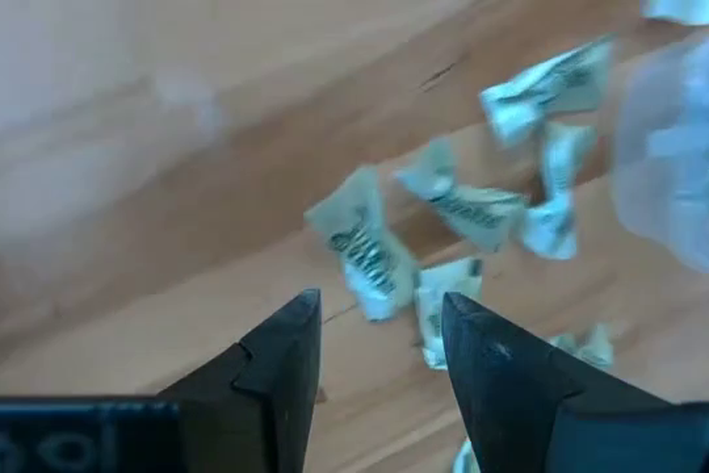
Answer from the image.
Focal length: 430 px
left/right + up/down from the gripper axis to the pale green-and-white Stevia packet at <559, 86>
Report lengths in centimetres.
7.1 centimeters right, 5.6 centimeters up

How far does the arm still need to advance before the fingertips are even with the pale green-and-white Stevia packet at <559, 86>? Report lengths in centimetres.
Approx. 7.6 centimeters

